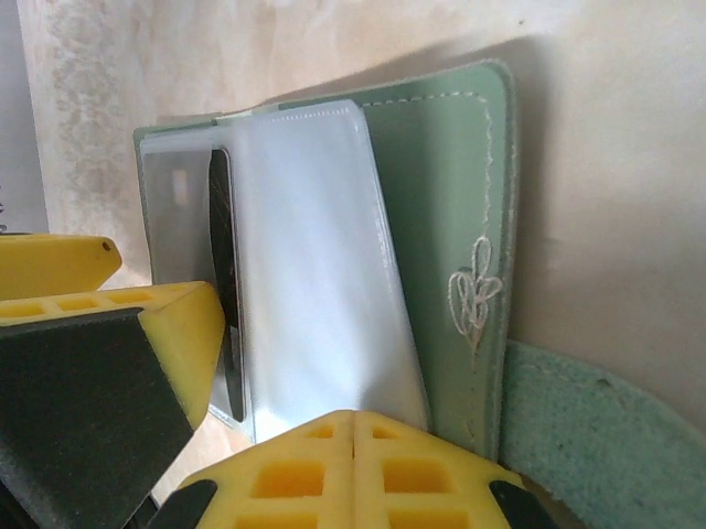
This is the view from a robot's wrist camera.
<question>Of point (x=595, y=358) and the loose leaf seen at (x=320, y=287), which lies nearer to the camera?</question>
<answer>Point (x=595, y=358)</answer>
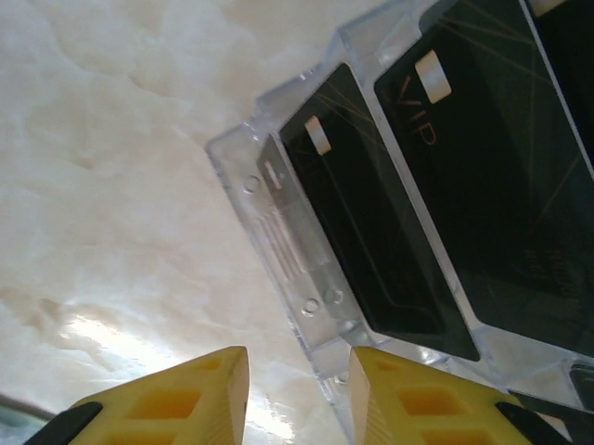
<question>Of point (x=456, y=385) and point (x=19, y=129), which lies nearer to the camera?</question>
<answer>Point (x=456, y=385)</answer>
